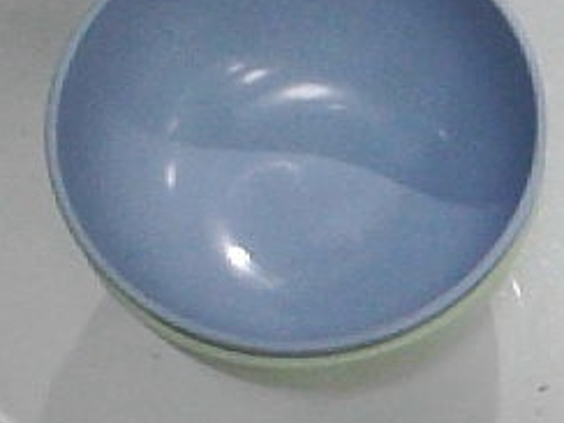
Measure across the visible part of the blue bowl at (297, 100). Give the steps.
Actual span ≈ 13.2 cm
Edge pixels: (47, 135), (539, 135)
Span in the image = 539 − 47 = 492 px
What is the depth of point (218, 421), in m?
0.35
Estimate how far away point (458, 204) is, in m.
0.35
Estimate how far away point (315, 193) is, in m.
0.36
